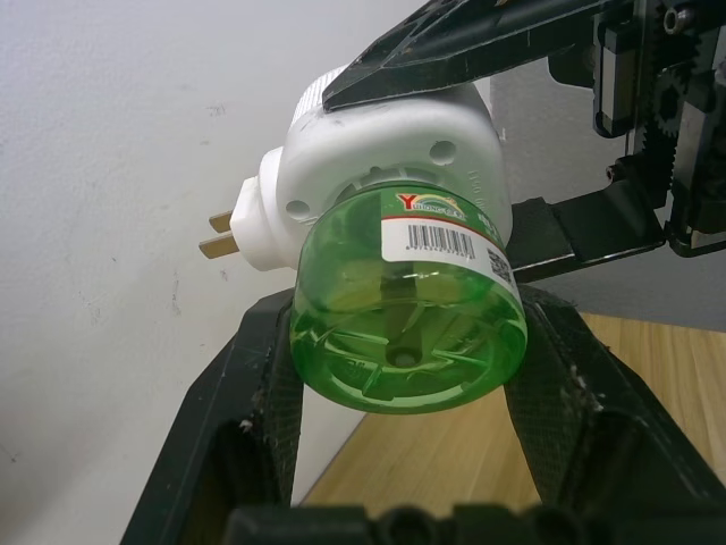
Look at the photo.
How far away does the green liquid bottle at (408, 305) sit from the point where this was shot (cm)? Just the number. 6.7
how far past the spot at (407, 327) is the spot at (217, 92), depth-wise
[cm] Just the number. 14.8
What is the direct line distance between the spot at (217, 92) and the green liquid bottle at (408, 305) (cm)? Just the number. 19.3
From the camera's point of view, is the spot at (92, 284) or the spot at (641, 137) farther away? spot at (92, 284)
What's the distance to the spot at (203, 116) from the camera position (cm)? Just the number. 21.3
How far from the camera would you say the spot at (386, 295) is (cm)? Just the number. 6.6
